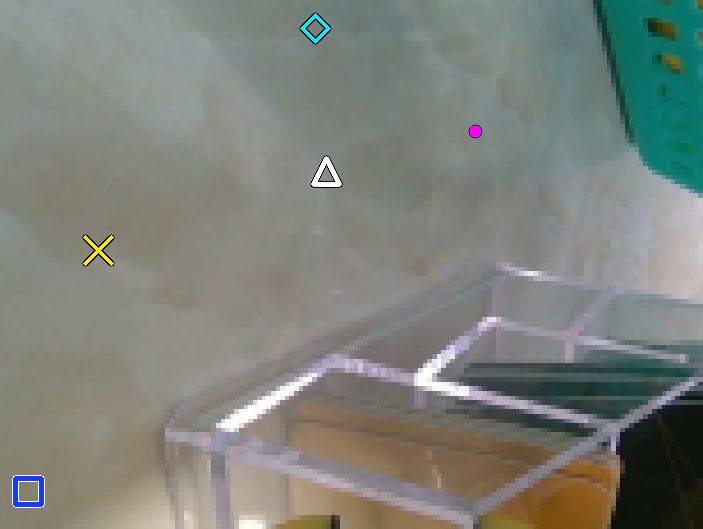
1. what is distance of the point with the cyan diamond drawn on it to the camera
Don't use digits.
ten centimetres
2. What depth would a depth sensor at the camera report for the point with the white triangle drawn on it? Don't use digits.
eleven centimetres
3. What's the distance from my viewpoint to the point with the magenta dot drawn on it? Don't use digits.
fourteen centimetres
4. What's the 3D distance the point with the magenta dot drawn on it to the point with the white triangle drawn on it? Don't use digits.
four centimetres
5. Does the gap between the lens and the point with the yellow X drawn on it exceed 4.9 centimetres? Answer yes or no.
yes
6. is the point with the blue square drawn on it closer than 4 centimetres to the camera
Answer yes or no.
no
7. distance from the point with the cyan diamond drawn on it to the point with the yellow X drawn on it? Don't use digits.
five centimetres
